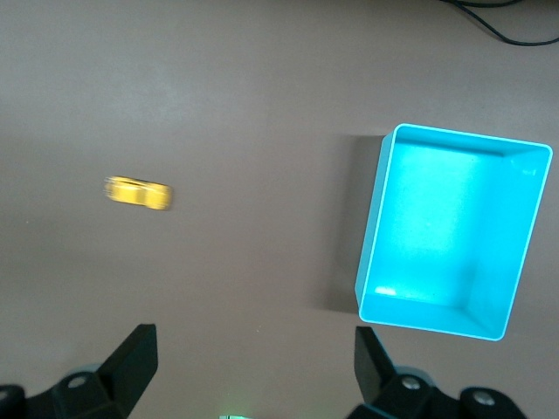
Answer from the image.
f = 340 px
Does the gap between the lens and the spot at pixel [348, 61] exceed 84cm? No
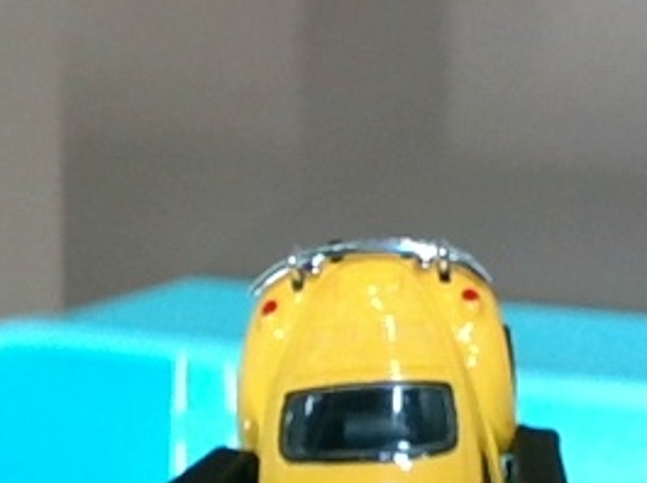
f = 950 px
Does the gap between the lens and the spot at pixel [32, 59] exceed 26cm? Yes
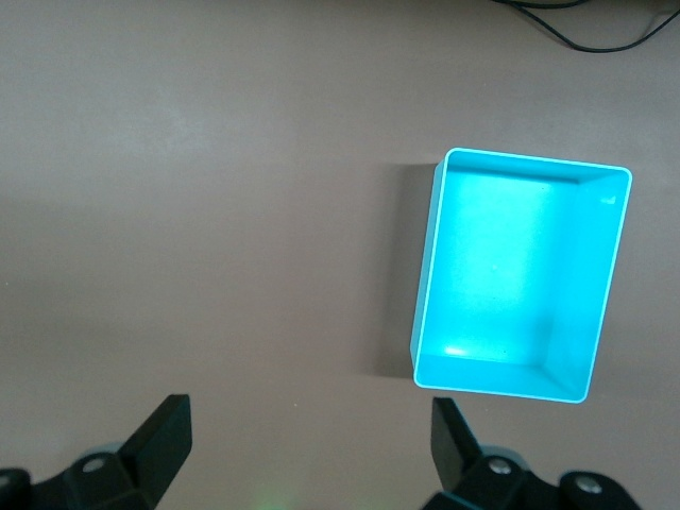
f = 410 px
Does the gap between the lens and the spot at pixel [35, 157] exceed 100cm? No
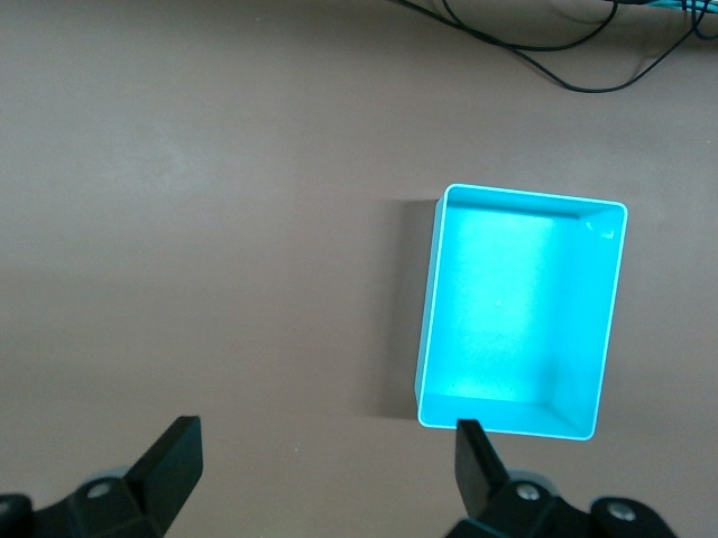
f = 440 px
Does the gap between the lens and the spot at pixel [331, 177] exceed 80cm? No
